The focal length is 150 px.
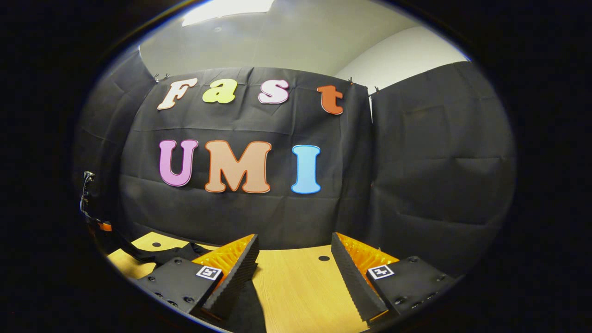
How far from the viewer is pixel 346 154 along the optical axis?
0.92m

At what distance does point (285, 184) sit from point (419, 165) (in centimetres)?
77.3

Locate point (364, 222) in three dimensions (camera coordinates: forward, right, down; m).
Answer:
(0.968, 0.518, 0.333)

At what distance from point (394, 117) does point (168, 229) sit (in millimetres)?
1692

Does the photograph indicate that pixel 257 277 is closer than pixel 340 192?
Yes

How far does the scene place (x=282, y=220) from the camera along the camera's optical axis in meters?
0.80

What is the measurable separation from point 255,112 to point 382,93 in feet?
3.29

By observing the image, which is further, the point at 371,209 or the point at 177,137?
the point at 371,209

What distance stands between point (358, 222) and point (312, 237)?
1.206ft

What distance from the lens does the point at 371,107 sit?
1016 mm

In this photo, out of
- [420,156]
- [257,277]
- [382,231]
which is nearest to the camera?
[257,277]

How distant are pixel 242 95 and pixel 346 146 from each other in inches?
30.70

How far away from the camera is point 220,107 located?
764 millimetres

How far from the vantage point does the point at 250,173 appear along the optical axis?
2.609 ft

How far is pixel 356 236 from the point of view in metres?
0.94

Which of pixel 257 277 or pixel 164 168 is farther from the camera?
pixel 164 168

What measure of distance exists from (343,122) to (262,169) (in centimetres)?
66.7

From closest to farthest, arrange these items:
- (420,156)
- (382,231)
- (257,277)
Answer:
(257,277)
(420,156)
(382,231)

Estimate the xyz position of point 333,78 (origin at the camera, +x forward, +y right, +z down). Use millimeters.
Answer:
(971, 342, -966)

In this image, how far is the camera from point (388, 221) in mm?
790

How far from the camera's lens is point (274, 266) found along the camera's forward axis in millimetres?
544

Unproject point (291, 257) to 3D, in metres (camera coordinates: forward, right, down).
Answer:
(0.636, -0.005, 0.411)

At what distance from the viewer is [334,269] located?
1.698ft
